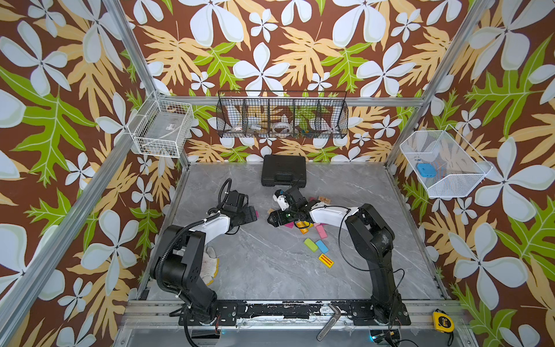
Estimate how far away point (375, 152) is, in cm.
121.6
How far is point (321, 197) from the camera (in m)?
1.068
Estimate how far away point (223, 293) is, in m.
0.803
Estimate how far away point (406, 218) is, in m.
1.033
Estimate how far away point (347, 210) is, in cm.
60.7
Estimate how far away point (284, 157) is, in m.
1.201
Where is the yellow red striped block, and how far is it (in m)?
(329, 263), 0.872 m
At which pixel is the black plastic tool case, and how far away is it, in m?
(288, 170), 1.144 m
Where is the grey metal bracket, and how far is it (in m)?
(337, 313), 0.752 m
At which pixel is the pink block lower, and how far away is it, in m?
(323, 234), 0.942 m
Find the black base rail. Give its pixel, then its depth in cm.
(361, 313), 75.6 cm
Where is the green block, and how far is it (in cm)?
(310, 244), 91.7 cm
